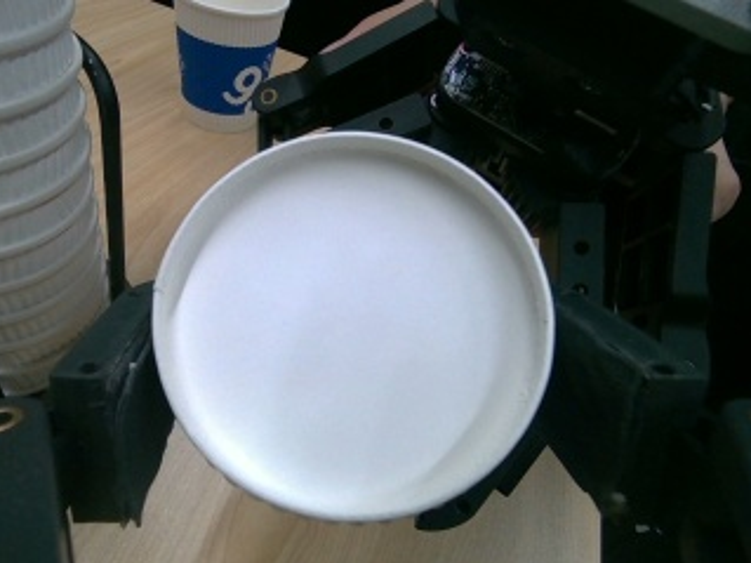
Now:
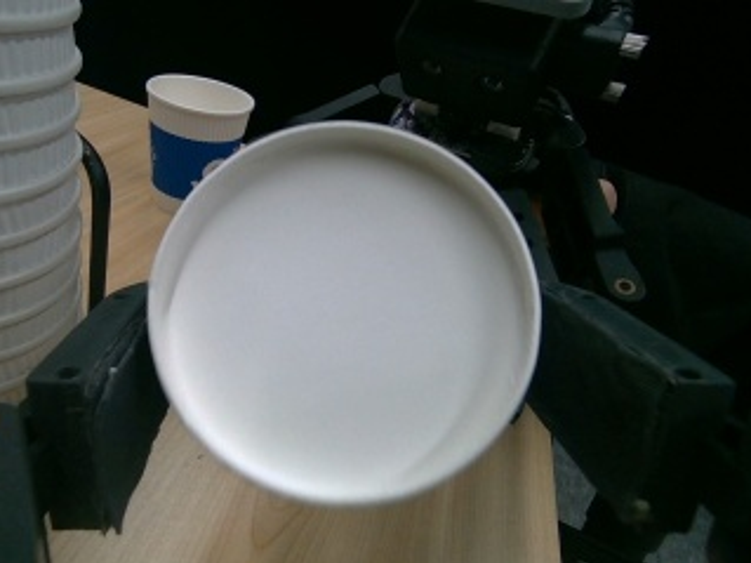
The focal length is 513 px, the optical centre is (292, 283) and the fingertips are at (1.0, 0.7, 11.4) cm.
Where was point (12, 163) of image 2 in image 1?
out of view
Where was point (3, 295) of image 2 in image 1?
[7, 223]
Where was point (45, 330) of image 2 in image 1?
[59, 258]
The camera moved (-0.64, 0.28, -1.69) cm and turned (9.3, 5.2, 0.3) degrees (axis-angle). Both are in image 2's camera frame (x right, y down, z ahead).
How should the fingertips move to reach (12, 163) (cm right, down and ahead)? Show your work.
In image 1: out of view, so can't triangulate
Estimated depth: about 13.8 cm
Right of the camera = (x - centre x) * depth / focal length = (12 - 292) * 13.8 / 513 = -7.5 cm
Down from the camera = (y - centre y) * depth / focal length = (163 - 283) * 13.8 / 513 = -3.2 cm
From the fingertips = (right, down, depth) - fingertips = (-7.5, -3.2, 13.8) - (1.0, 0.7, 11.4) = (-8.5, -3.9, 2.4) cm
Would closing now pinch that exact spot? no
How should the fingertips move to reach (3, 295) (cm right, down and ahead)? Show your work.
In image 1: (7, 223)
Lens distortion: small
Corrected for the turn = (7, 223) rotated by (-9.3, -5.2, -0.3) degrees = (-56, 307)
Shift in x = -56 - 3 = -59 px
Pixels from centre = -56 - 292 = -348 px
Depth = (focal length * move right - pixels from centre * move ahead) / shift = (513 * (-0.64) - (-348) * (-1.69)) / (-59) = (-328.32 - 588.12) / (-59) = -916.44 / (-59) = 15.5 cm
Right of the camera = (x - centre x) * depth / focal length = (3 - 292) * 15.5 / 513 = -8.7 cm
Down from the camera = (y - centre y) * depth / focal length = (295 - 283) * 15.5 / 513 = 0.4 cm
From the fingertips = (right, down, depth) - fingertips = (-8.7, 0.4, 15.5) - (1.0, 0.7, 11.4) = (-9.7, -0.3, 4.1) cm
Would closing now pinch that exact spot? no
